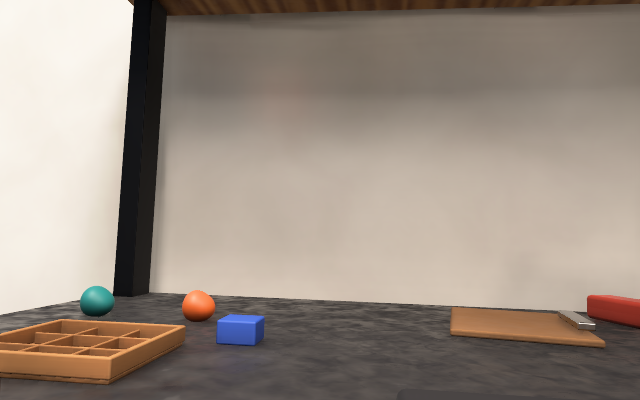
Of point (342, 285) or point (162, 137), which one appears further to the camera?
point (162, 137)

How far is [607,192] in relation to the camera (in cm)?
105.0

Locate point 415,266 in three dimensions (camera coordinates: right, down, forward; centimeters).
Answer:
(22.4, 15.6, 108.0)

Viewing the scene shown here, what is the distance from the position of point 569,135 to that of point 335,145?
546 millimetres

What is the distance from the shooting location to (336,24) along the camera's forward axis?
1.16m

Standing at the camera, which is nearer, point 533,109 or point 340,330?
point 340,330

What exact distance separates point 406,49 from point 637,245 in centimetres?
69.5

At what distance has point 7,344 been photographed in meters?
0.47

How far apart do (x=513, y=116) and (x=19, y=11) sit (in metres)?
1.33

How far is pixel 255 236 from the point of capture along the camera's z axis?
1.13 meters

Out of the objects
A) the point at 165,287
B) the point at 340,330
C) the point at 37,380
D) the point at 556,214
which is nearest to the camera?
the point at 37,380

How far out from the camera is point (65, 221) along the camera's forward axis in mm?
1187

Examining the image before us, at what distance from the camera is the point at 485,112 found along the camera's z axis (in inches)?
43.19

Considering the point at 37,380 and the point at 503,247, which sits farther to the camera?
the point at 503,247

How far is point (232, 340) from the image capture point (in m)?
0.56

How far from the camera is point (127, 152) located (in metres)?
1.03

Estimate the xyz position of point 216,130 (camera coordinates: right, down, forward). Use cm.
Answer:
(-26.2, -17.6, 116.6)

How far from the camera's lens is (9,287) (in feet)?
3.89

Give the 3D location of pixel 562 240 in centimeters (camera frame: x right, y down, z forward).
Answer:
(55.4, 9.2, 105.0)

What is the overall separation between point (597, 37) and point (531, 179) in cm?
37.3

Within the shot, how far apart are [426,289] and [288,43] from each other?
2.283 ft

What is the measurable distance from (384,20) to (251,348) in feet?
2.94

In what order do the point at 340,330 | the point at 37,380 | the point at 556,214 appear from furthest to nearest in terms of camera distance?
1. the point at 556,214
2. the point at 340,330
3. the point at 37,380
